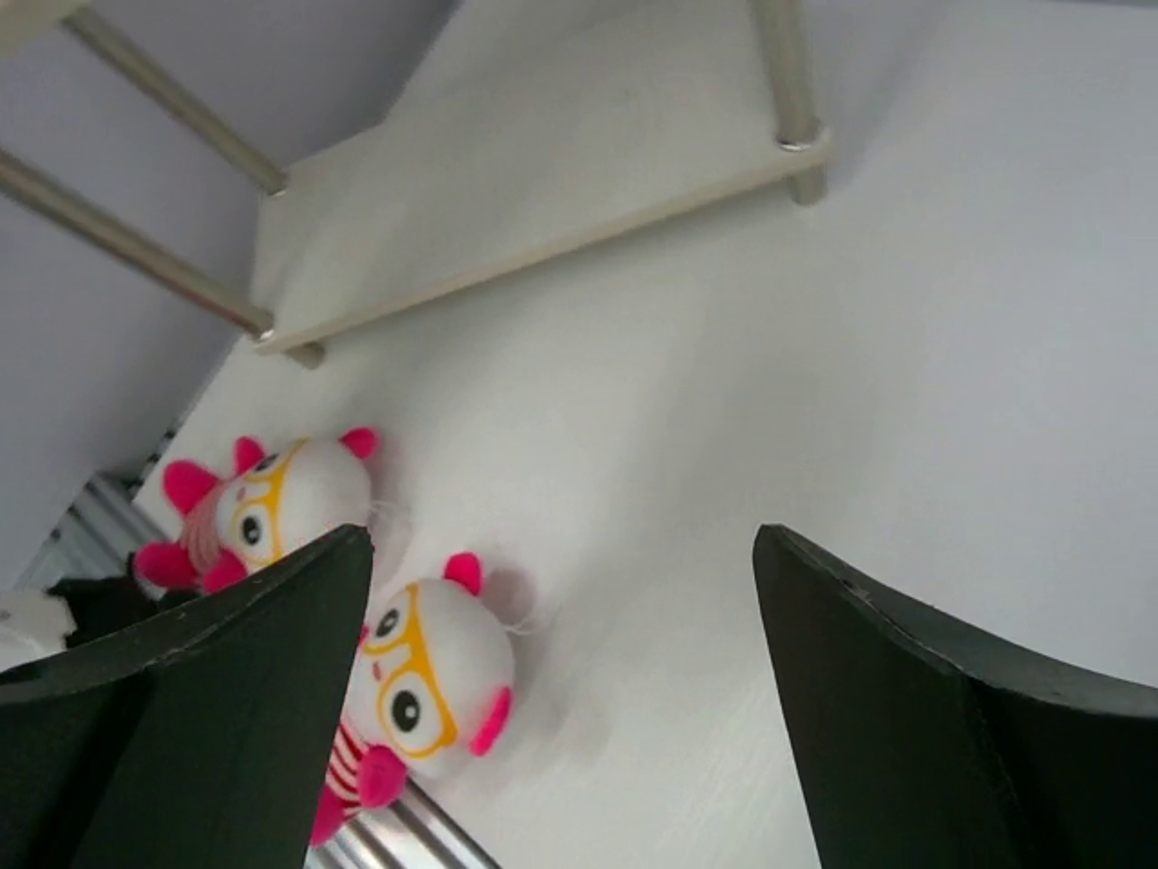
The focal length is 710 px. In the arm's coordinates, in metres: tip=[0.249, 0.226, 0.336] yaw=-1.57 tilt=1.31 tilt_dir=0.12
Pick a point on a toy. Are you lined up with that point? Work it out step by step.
Toy: at (431, 678)
Where the gripper would land, going straight down: (774, 675)
Gap right in the picture: about -0.188 m
Gap up in the picture: about -0.002 m
Picture right, in the arm's axes = (cos(yaw), sin(yaw)) = (cos(-1.57), sin(-1.57)) = (0.001, -1.000)
Picture up, in the arm's axes = (-sin(yaw), cos(yaw)) = (1.000, 0.001)
Move = gap right * picture right + gap up * picture up = -0.188 * (0.001, -1.000) + (-0.002) * (1.000, 0.001) = (-0.002, 0.188) m
Goal = tip + move = (0.249, 0.226) + (-0.002, 0.188) = (0.247, 0.414) m
Distance to move = sqrt((-0.002)^2 + 0.188^2) = 0.188 m
Lined up (within 0.02 m)? 0.188 >= 0.02, so no
